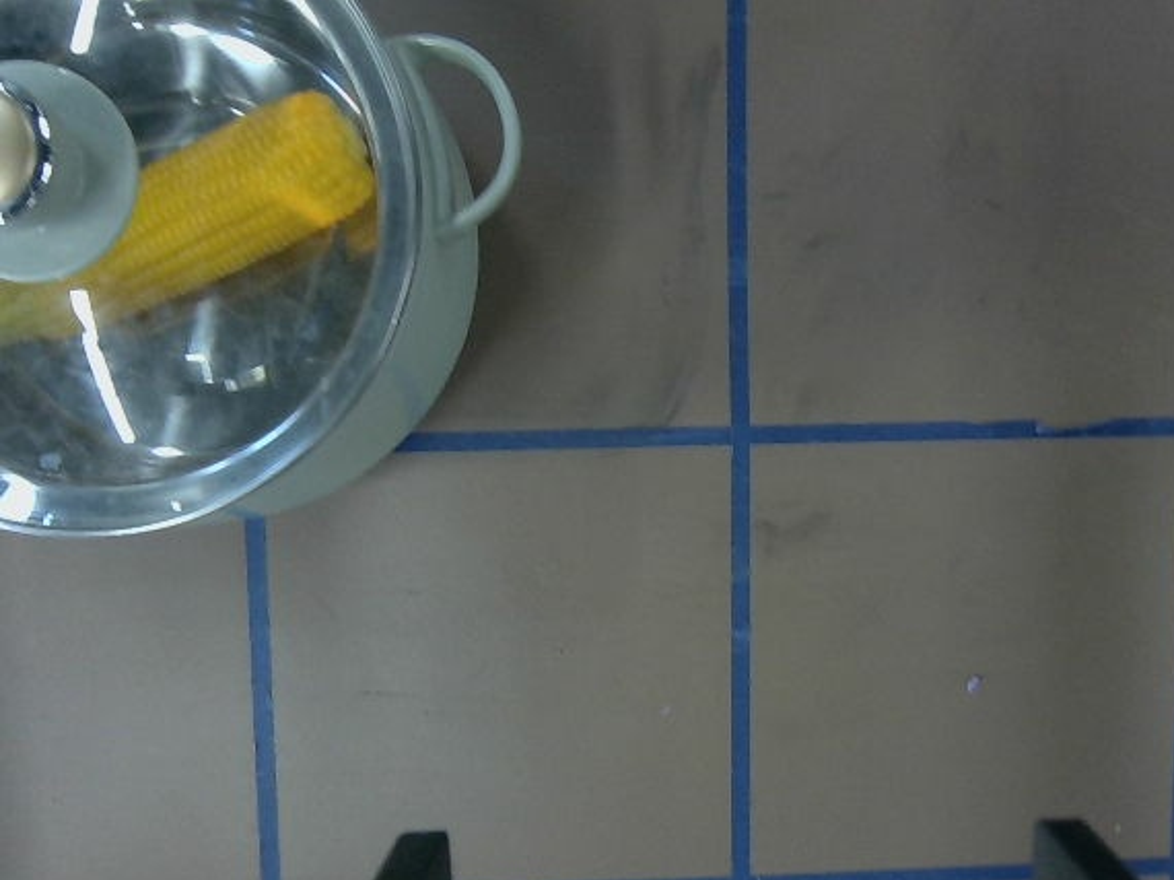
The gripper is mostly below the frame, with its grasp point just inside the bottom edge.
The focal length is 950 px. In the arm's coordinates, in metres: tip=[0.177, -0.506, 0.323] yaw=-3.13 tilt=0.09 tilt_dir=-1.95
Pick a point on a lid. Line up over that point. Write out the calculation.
Lid: at (202, 281)
Where the gripper would land: (669, 602)
Error right in the image ≈ -0.176 m
Error up in the image ≈ 0.140 m
Image right, in the arm's axes = (cos(yaw), sin(yaw)) = (cos(-3.13), sin(-3.13)) = (-1.000, -0.012)
Image up, in the arm's axes = (-sin(yaw), cos(yaw)) = (0.012, -1.000)
Move = error right · image right + error up · image up = -0.176 · (-1.000, -0.012) + 0.140 · (0.012, -1.000) = (0.178, -0.138) m
Goal = tip + move = (0.177, -0.506) + (0.178, -0.138) = (0.355, -0.644) m
Length of the move = √(0.178² + (-0.138)²) = 0.225 m
Lined up to begin with (within 0.02 m)? 0.225 ≥ 0.02, so no
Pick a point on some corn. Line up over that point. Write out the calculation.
Corn: at (281, 174)
Where the gripper would land: (669, 602)
Error right in the image ≈ -0.144 m
Error up in the image ≈ 0.178 m
Image right, in the arm's axes = (cos(yaw), sin(yaw)) = (cos(-3.13), sin(-3.13)) = (-1.000, -0.012)
Image up, in the arm's axes = (-sin(yaw), cos(yaw)) = (0.012, -1.000)
Move = error right · image right + error up · image up = -0.144 · (-1.000, -0.012) + 0.178 · (0.012, -1.000) = (0.146, -0.176) m
Goal = tip + move = (0.177, -0.506) + (0.146, -0.176) = (0.323, -0.682) m
Length of the move = √(0.146² + (-0.176)²) = 0.229 m
Lined up to begin with (within 0.02 m)? 0.229 ≥ 0.02, so no
